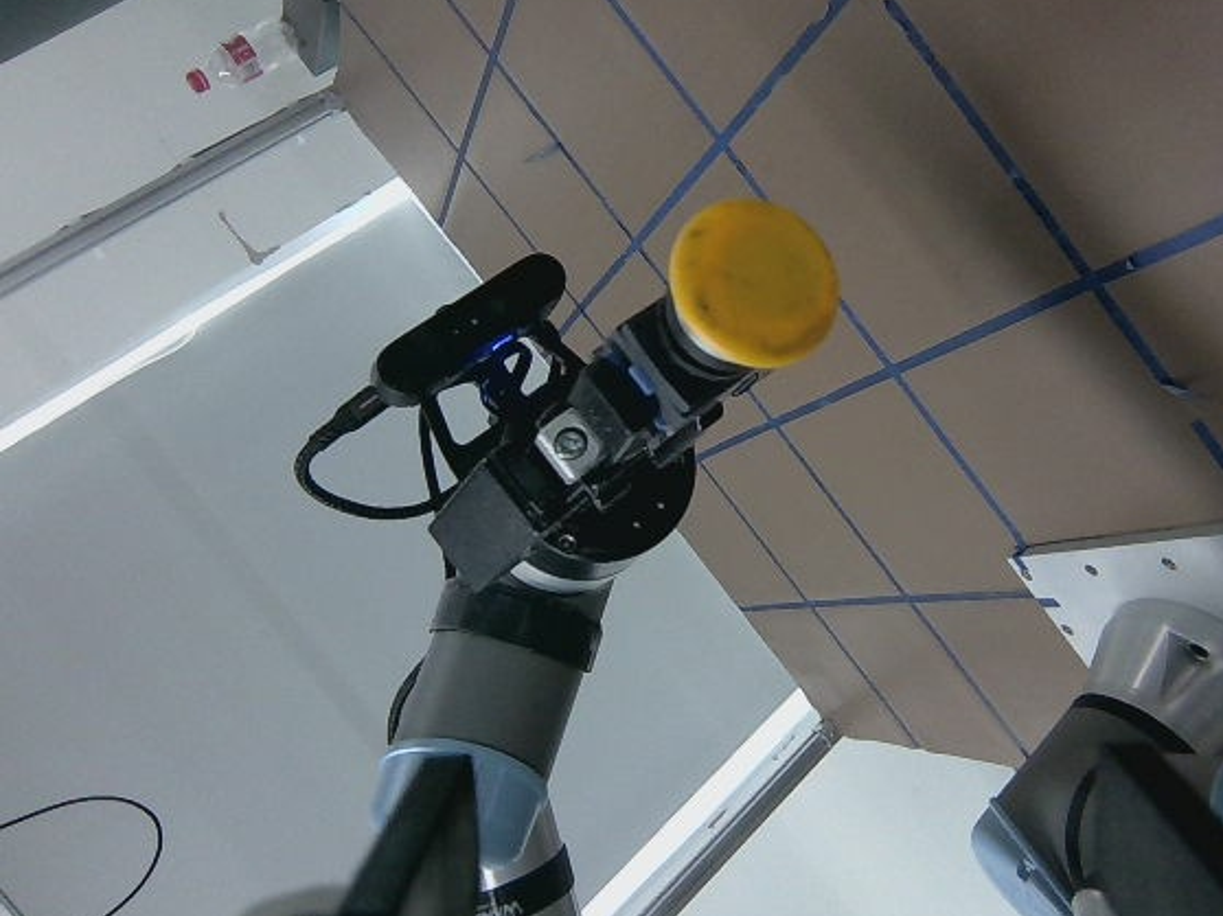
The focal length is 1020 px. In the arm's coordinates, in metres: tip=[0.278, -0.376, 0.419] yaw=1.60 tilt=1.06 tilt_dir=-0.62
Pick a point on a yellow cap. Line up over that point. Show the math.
Yellow cap: at (752, 272)
Where the gripper would land: right of the picture
Offset right in the picture ≈ -0.080 m
Offset up in the picture ≈ 0.004 m
Picture right, in the arm's axes = (cos(yaw), sin(yaw)) = (cos(1.60), sin(1.60)) = (-0.029, 1.000)
Picture up, in the arm's axes = (-sin(yaw), cos(yaw)) = (-1.000, -0.029)
Move = offset right × picture right + offset up × picture up = -0.080 × (-0.029, 1.000) + 0.004 × (-1.000, -0.029) = (-0.002, -0.080) m
New position = tip + move = (0.278, -0.376) + (-0.002, -0.080) = (0.276, -0.456) m
Length of the move = √((-0.002)² + (-0.080)²) = 0.080 m
Lined up already (within 0.02 m)? 0.080 ≥ 0.02, so no
